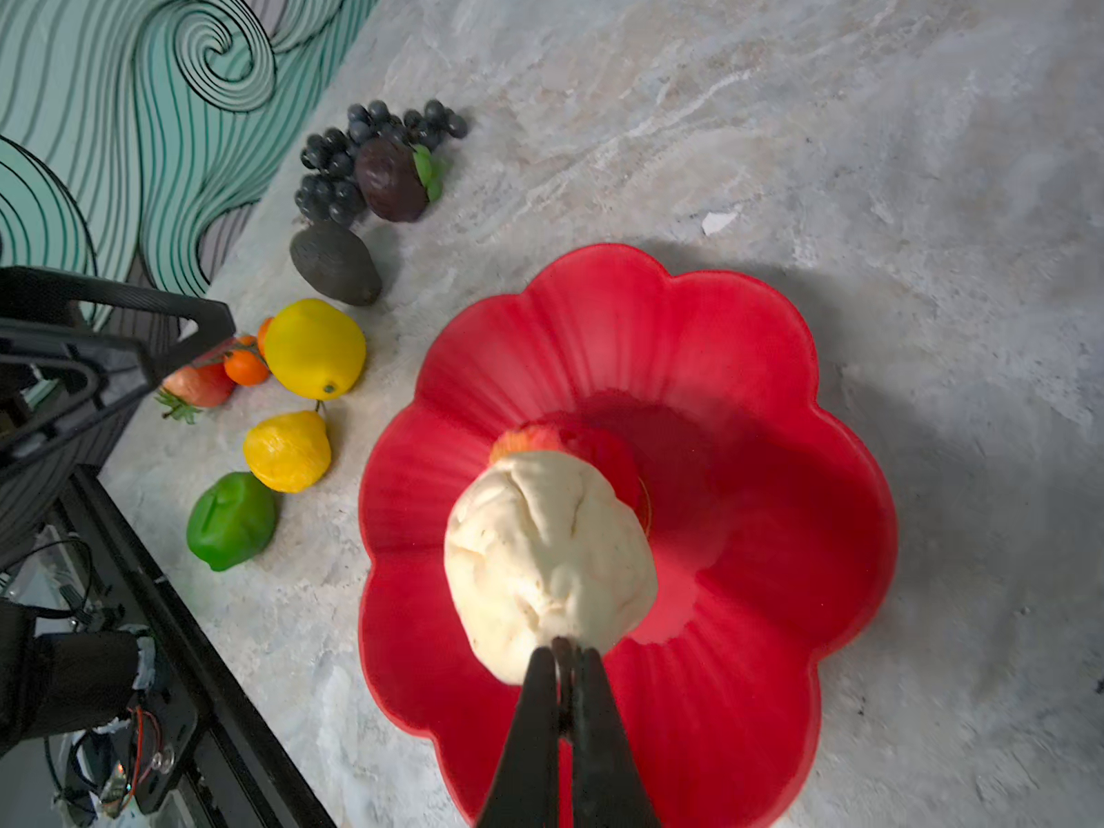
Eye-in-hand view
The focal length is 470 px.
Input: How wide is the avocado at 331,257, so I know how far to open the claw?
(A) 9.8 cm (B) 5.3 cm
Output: (B) 5.3 cm
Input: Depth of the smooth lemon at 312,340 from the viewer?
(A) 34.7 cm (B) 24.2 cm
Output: (A) 34.7 cm
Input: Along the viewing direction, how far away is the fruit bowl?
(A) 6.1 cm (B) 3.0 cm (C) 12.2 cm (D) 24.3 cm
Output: (D) 24.3 cm
